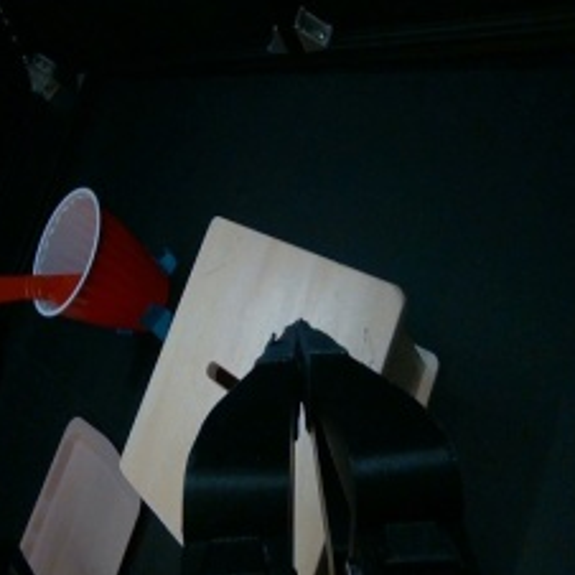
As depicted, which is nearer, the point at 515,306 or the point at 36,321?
the point at 515,306

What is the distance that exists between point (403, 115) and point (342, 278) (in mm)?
226

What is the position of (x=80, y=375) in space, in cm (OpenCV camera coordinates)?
(-29.3, 9.3, 55.3)

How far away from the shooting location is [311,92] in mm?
489

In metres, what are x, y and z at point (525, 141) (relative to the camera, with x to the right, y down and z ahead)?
(0.202, -0.093, 0.344)

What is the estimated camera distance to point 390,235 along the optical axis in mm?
381

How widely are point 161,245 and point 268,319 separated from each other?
33.1 cm

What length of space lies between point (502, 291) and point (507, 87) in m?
0.150

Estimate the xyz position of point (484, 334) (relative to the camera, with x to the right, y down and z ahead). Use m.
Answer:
(0.155, 0.028, 0.316)

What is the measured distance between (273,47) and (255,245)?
1.016 ft

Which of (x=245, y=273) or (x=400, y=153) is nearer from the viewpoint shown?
(x=245, y=273)

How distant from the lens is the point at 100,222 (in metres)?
0.395

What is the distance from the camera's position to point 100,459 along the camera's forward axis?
1.582ft

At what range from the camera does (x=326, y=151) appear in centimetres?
45.0

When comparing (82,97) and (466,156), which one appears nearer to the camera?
(466,156)

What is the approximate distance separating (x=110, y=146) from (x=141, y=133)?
0.080 metres

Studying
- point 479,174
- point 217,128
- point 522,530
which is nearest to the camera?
point 522,530

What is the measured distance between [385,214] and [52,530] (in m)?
0.494

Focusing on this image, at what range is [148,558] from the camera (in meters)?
0.411

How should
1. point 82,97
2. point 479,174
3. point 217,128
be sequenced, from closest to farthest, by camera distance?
point 479,174 < point 217,128 < point 82,97

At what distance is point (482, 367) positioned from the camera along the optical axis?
0.309m

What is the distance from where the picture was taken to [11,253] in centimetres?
73.5

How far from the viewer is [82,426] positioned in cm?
51.1
